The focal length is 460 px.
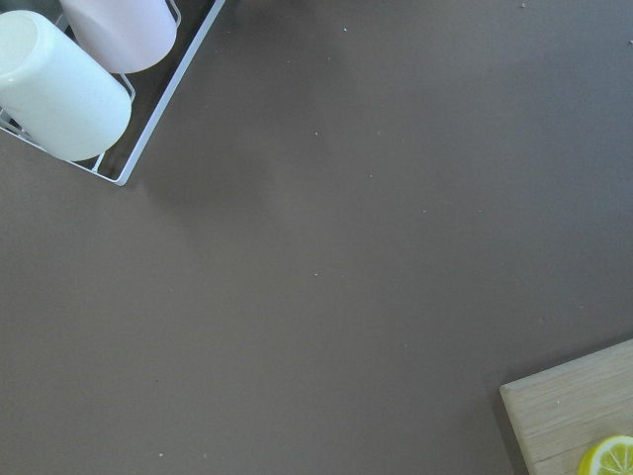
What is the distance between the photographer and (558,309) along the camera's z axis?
41.4 centimetres

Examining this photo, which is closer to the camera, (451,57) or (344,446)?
(344,446)

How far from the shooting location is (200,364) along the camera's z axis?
0.404 m

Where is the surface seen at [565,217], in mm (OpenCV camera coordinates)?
(231, -21, 427)

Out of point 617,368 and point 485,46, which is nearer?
point 617,368

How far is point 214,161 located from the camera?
1.418ft

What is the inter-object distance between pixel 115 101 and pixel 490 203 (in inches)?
12.94

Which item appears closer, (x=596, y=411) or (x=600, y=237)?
(x=596, y=411)

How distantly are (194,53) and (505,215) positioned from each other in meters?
0.335

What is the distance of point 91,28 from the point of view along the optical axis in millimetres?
323

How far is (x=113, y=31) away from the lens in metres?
0.328

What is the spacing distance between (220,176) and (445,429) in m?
0.303

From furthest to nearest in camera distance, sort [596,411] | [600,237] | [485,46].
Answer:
[485,46]
[600,237]
[596,411]

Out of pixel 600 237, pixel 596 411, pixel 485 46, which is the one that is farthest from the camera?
pixel 485 46

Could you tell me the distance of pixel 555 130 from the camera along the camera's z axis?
17.33 inches

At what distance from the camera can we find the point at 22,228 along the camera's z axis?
0.421m

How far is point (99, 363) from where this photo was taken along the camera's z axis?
0.403 meters

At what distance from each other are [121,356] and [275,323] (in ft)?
0.453

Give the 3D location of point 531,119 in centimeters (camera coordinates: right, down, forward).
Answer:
(20.6, -11.6, 44.2)

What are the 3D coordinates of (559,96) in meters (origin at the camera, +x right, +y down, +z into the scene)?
(0.235, -0.139, 0.445)

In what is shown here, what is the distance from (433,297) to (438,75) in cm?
21.4

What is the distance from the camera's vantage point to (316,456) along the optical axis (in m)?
0.393

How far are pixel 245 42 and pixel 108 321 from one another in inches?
11.54
